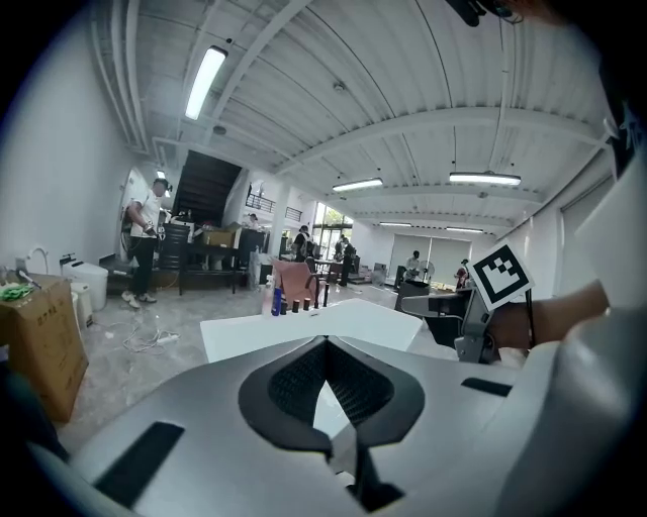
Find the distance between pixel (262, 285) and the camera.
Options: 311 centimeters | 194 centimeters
311 centimeters

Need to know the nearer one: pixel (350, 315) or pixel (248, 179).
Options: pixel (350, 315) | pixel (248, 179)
pixel (350, 315)

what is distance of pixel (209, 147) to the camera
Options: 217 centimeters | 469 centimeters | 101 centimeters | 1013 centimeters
217 centimeters

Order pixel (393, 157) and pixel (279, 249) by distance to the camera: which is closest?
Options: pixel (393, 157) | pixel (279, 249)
pixel (393, 157)

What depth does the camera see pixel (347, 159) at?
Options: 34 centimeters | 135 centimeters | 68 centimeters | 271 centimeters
271 centimeters

